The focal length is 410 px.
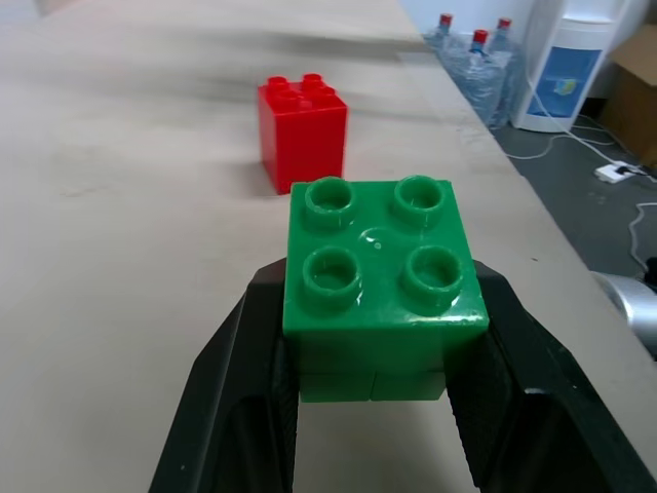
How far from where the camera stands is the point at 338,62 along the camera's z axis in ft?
1.081

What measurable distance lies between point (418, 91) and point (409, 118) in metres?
0.049

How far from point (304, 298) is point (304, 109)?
0.387ft

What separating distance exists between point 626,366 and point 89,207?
0.211m

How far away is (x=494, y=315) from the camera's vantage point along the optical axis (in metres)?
0.069

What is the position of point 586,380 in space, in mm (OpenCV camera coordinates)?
(38, 21, 61)

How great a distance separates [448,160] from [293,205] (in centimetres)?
16.1

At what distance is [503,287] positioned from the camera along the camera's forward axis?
0.250 ft

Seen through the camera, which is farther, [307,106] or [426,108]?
[426,108]

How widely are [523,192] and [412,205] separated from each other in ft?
0.495

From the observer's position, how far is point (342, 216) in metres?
0.073

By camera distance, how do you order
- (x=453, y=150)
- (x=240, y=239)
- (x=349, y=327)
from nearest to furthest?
(x=349, y=327) → (x=240, y=239) → (x=453, y=150)

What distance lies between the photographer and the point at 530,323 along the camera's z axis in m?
0.068

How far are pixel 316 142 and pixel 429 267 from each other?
0.383ft

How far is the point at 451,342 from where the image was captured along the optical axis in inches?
2.68

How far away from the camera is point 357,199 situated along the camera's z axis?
8.0cm

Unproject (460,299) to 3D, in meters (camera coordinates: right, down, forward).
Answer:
(0.021, 0.009, 0.067)

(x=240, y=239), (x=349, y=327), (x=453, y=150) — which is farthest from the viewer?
(x=453, y=150)

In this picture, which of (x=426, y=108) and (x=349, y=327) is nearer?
(x=349, y=327)

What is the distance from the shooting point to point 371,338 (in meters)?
0.067

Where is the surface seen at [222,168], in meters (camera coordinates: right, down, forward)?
(-0.055, -0.037, 0.200)

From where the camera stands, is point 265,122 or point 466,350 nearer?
point 466,350

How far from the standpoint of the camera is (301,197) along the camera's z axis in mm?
81
